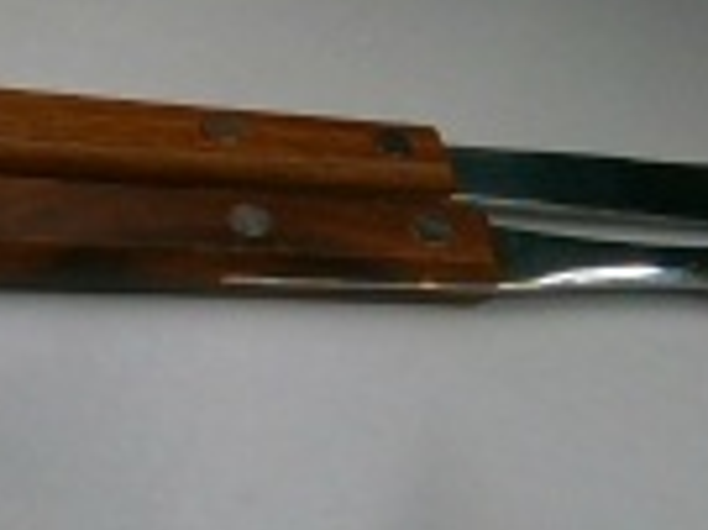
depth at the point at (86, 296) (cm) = 16.1
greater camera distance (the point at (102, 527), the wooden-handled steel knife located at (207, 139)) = wooden-handled steel knife located at (207, 139)
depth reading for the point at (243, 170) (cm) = 17.2
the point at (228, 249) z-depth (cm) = 16.2
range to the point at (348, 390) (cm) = 16.3
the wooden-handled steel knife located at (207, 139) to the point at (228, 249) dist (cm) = 2.1
